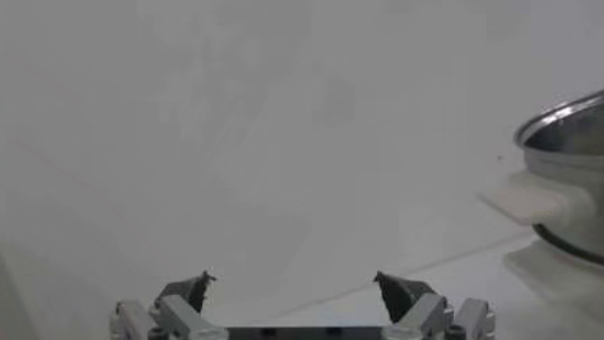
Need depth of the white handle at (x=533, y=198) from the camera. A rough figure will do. 31 centimeters
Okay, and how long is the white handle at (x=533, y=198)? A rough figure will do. 6 centimeters
